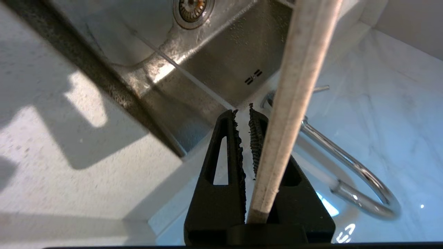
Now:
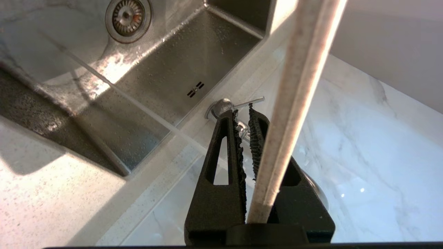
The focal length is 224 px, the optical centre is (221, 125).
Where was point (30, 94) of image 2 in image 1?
[106, 72]
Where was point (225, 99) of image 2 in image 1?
hidden
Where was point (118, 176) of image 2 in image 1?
[176, 156]
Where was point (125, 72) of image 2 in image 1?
[186, 58]
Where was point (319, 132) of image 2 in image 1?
[388, 131]
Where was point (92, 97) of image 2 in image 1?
[155, 80]
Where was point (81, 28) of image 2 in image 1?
[152, 13]
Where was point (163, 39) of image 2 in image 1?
[223, 26]
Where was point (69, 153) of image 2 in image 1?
[140, 125]
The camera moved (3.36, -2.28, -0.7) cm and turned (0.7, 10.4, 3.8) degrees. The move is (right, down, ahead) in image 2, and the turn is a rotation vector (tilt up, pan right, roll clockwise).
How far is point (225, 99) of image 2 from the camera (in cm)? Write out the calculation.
Match in image 1: hidden, so can't triangulate
Estimated depth ≈ 51.9 cm
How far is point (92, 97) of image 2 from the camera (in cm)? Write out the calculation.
Match in image 1: (155, 80)
Lens distortion: small
Corrected for the turn = (155, 80) rotated by (-0.7, -10.4, -3.8) degrees = (105, 86)
Parallax in x = 105 − 92 = 13 px
Pixels from centre = 105 − 221 = -116 px
Depth = (focal length × move right − pixels from centre × move ahead) / parallax = (224 × 3.36 − (-116) × (-0.7)) / 13 = (752.64 − 81.2) / 13 = 671.44 / 13 = 51.6 cm
